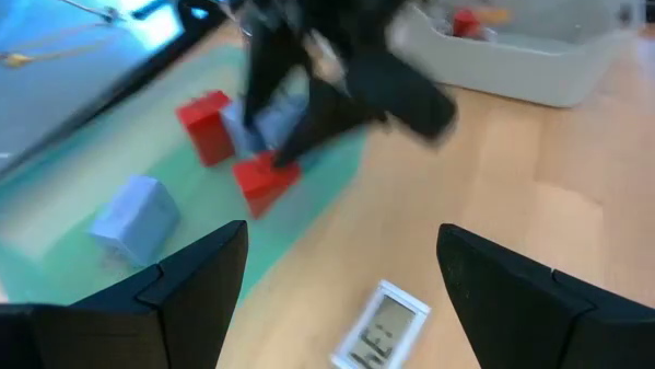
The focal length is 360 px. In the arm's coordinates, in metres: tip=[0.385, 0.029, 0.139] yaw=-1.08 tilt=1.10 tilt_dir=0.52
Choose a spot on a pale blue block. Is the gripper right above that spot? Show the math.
Pale blue block: pixel (136, 222)
Where the gripper would land: (338, 362)
Offset right in the picture ≈ -0.139 m
Offset up in the picture ≈ 0.087 m
Picture right, in the arm's axes = (cos(yaw), sin(yaw)) = (cos(-1.08), sin(-1.08)) = (0.471, -0.882)
Picture up, in the arm's axes = (-sin(yaw), cos(yaw)) = (0.882, 0.471)
Move = offset right × picture right + offset up × picture up = -0.139 × (0.471, -0.882) + 0.087 × (0.882, 0.471) = (0.011, 0.164) m
New position = tip + move = (0.385, 0.029) + (0.011, 0.164) = (0.396, 0.193) m
Length of the move = √(0.011² + 0.164²) = 0.164 m
Lined up (within 0.02 m)? 0.164 ≥ 0.02, so no
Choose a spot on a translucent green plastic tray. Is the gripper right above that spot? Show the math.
Translucent green plastic tray: pixel (24, 225)
Where the gripper would land: (338, 362)
Offset right in the picture ≈ -0.270 m
Offset up in the picture ≈ 0.118 m
Picture right, in the arm's axes = (cos(yaw), sin(yaw)) = (cos(-1.08), sin(-1.08)) = (0.471, -0.882)
Picture up, in the arm's axes = (-sin(yaw), cos(yaw)) = (0.882, 0.471)
Move = offset right × picture right + offset up × picture up = -0.270 × (0.471, -0.882) + 0.118 × (0.882, 0.471) = (-0.023, 0.294) m
New position = tip + move = (0.385, 0.029) + (-0.023, 0.294) = (0.362, 0.323) m
Length of the move = √((-0.023)² + 0.294²) = 0.295 m
Lined up (within 0.02 m)? 0.295 ≥ 0.02, so no
